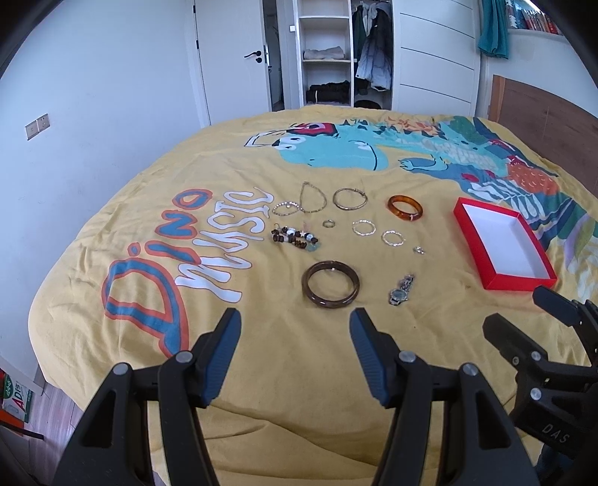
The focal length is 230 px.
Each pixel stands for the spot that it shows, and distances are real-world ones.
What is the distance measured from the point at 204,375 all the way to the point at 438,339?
26.7 centimetres

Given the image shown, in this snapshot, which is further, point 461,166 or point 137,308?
point 461,166

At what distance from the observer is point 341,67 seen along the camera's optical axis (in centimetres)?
137.7

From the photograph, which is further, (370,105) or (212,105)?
(212,105)

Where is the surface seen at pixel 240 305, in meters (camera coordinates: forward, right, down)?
(0.275, -0.069, 0.067)

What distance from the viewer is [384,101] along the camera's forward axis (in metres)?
1.545

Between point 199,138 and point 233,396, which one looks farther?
point 199,138

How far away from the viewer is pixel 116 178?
1161 mm

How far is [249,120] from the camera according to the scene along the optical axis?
1058 millimetres

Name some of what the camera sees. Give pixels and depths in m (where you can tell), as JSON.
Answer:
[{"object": "chain", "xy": [311, 197]}, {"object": "dark brown bangle", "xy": [330, 283]}, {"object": "beaded bracelet", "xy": [295, 237]}, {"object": "wooden headboard", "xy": [541, 111]}, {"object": "open wardrobe", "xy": [344, 56]}, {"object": "yellow bedspread", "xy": [283, 347], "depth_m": 0.236}]

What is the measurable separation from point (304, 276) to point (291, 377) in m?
0.135

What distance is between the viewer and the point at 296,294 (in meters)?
0.288

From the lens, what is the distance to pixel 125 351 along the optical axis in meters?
0.209

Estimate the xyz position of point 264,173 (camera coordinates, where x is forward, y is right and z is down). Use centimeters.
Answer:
(54.0, -7.9, -19.4)

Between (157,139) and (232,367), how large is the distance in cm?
199.8

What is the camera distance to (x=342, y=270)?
1.030 ft

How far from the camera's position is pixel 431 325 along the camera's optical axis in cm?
24.1

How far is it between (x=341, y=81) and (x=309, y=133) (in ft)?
4.024
